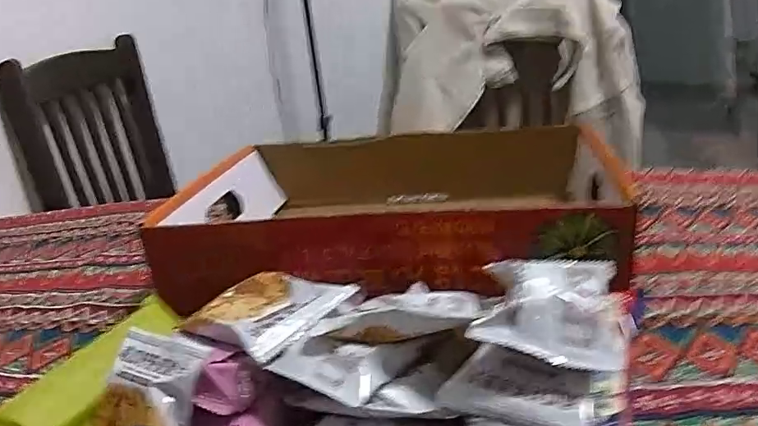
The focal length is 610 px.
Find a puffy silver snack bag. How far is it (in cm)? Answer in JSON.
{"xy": [390, 318], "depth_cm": 26.8}
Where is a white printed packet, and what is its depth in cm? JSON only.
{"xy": [558, 314], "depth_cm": 23.7}
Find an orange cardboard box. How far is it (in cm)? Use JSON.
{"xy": [390, 192], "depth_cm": 58.7}
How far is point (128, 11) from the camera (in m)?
1.136
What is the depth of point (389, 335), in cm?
27.0
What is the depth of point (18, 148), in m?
0.877
